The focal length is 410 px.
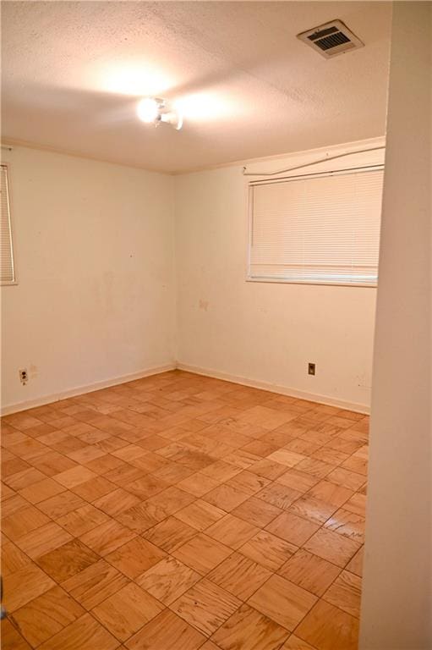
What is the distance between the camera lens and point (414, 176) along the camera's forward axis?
1.08 m

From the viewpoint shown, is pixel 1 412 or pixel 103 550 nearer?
pixel 103 550

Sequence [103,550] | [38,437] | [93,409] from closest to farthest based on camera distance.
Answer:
[103,550]
[38,437]
[93,409]

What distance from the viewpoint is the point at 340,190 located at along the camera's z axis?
3539 millimetres

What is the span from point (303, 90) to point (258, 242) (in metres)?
1.93

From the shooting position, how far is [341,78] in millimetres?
2131

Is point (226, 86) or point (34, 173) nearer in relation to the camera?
point (226, 86)

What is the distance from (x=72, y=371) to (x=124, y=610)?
9.02ft

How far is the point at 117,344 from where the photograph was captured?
14.5 ft

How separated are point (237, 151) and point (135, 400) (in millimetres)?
2540

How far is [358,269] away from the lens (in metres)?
3.54

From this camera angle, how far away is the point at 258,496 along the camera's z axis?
2385 mm

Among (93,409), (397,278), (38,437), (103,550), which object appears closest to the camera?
(397,278)

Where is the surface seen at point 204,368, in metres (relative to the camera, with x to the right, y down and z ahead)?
(-0.14, 0.52, 4.84)

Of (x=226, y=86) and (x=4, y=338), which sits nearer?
(x=226, y=86)

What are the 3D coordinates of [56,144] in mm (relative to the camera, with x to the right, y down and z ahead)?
(-1359, -1535, 3459)

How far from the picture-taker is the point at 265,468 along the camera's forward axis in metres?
2.70

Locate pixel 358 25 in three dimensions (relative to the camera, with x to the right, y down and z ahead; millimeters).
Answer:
(574, -1207, 1643)

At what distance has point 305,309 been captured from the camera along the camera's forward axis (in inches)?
154

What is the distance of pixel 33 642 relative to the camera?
1.47m

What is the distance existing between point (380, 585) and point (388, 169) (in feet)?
4.00

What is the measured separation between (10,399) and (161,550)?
2.32 metres

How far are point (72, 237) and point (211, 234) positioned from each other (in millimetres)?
1479
